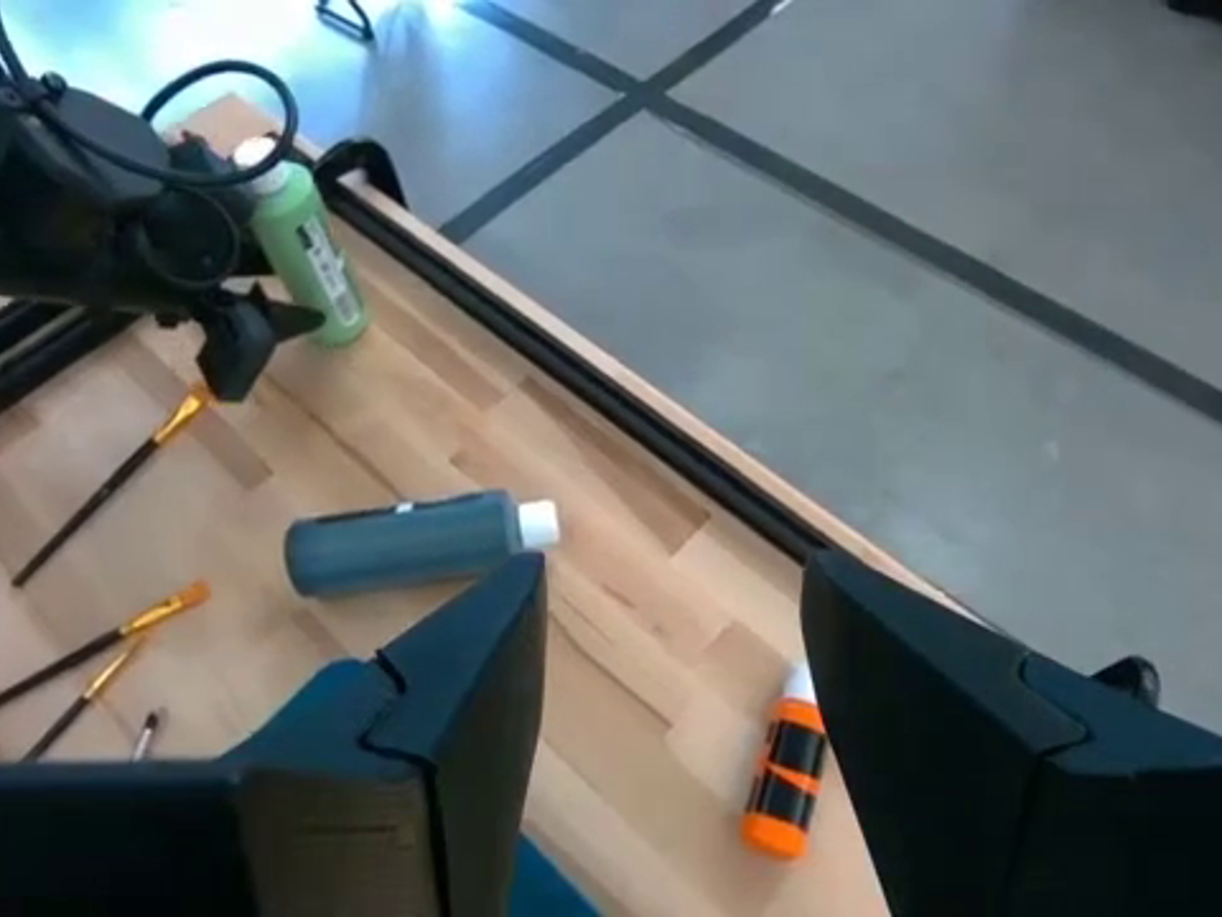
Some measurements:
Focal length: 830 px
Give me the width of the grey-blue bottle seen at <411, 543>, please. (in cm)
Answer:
4.6cm.
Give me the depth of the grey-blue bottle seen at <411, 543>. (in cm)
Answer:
49.3cm.
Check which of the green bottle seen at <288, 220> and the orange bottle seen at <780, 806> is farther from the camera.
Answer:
The green bottle.
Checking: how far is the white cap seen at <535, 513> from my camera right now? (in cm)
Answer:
50.7cm.
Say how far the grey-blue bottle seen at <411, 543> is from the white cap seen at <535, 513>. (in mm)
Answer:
76mm.
